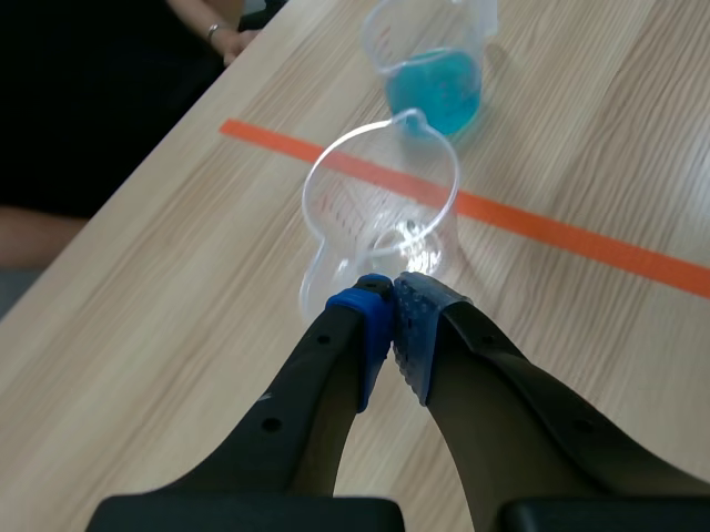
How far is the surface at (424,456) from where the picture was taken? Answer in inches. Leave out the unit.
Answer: 10.1
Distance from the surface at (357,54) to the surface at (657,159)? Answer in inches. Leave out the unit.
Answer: 11.8
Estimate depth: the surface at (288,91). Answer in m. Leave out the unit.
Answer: 0.457
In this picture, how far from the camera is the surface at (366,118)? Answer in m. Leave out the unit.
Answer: 0.406
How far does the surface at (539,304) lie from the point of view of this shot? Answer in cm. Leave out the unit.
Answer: 28.0
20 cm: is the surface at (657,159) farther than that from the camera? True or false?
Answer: True
